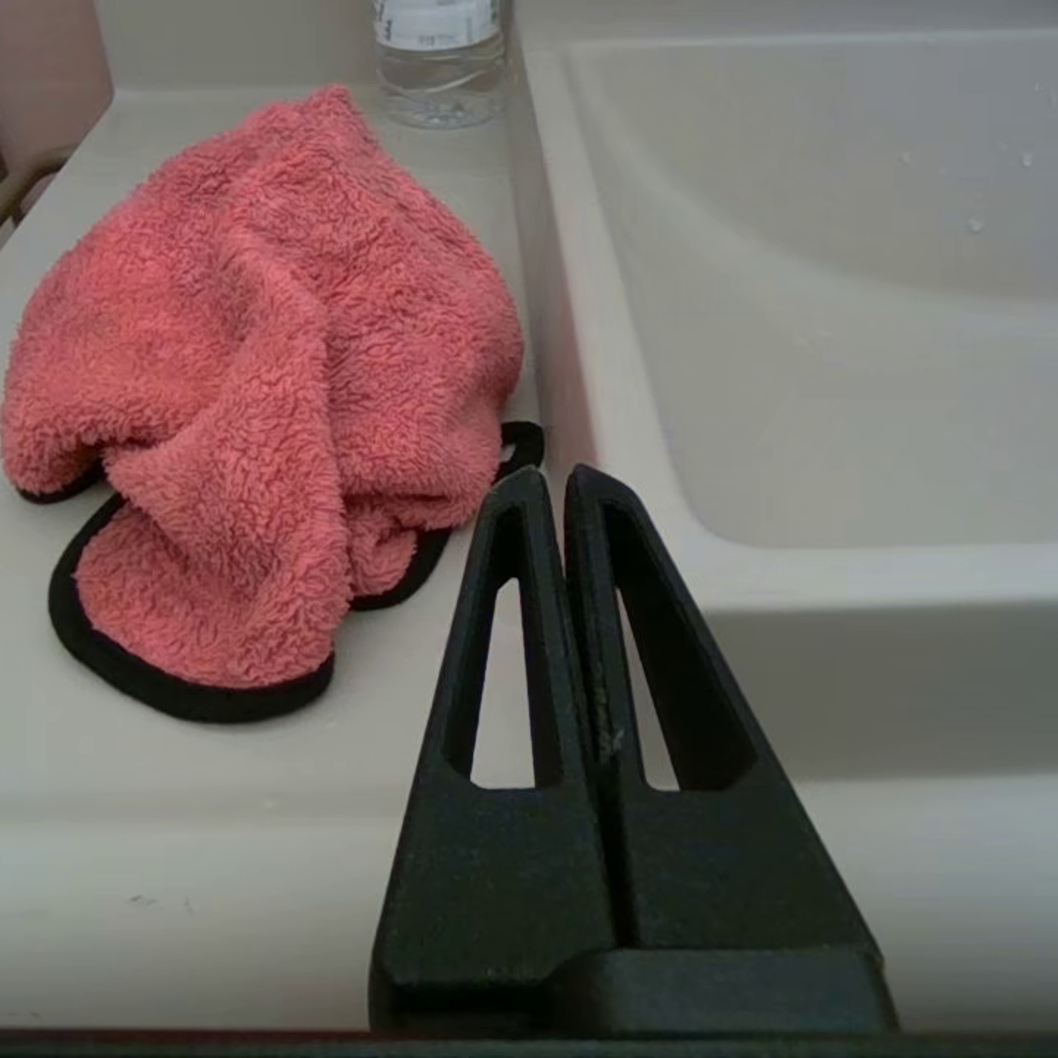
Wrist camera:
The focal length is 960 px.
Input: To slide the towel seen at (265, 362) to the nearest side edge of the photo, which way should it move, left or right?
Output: left
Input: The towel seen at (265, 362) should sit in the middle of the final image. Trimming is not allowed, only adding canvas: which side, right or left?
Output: left
